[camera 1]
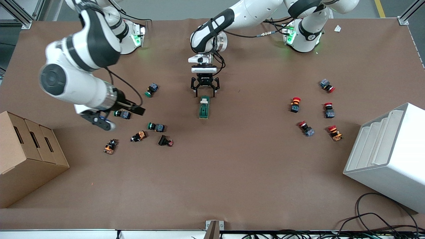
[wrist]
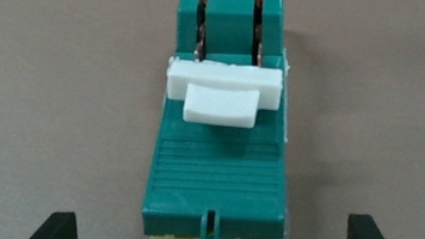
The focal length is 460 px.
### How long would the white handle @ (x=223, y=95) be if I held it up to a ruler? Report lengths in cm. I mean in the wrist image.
2.3

